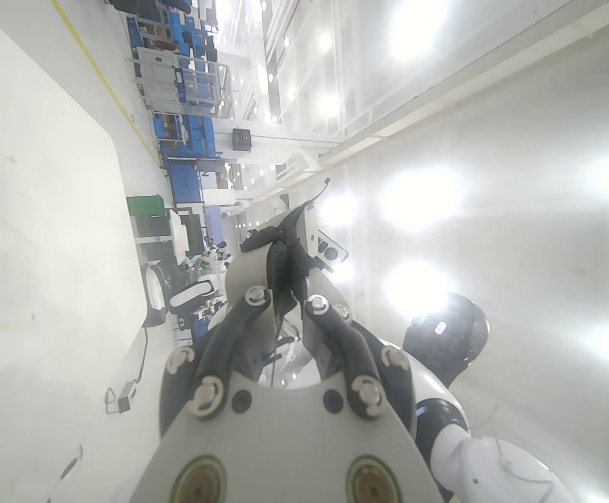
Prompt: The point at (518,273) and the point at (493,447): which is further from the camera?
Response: Depth comparison of the point at (518,273) and the point at (493,447): the farther is the point at (518,273).

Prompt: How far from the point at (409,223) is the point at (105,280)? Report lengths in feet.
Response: The point at (105,280) and the point at (409,223) are 10.7 feet apart.

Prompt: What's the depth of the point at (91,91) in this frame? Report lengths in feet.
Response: The camera sees the point at (91,91) at a depth of 6.6 feet.

